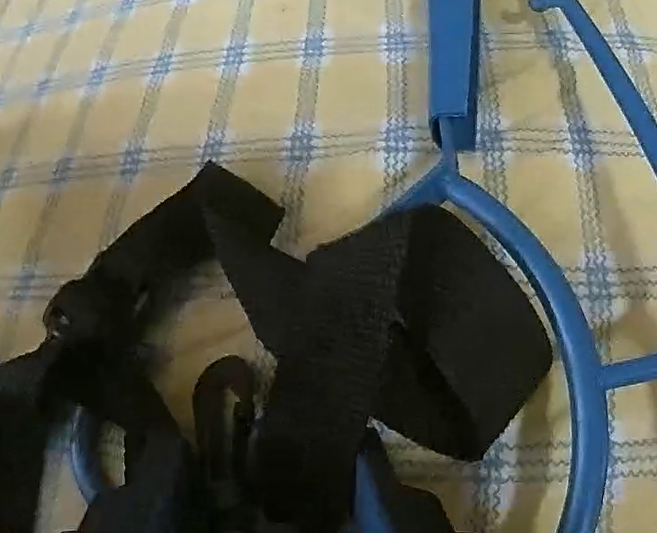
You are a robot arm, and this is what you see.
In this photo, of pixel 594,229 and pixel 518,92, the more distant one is pixel 518,92.
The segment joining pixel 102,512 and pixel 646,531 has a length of 123 millimetres.
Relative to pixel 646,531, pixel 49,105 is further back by 94 millimetres.
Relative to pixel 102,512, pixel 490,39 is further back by 100 millimetres.
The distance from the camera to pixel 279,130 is 175 millimetres.
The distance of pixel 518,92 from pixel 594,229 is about 53 millimetres.
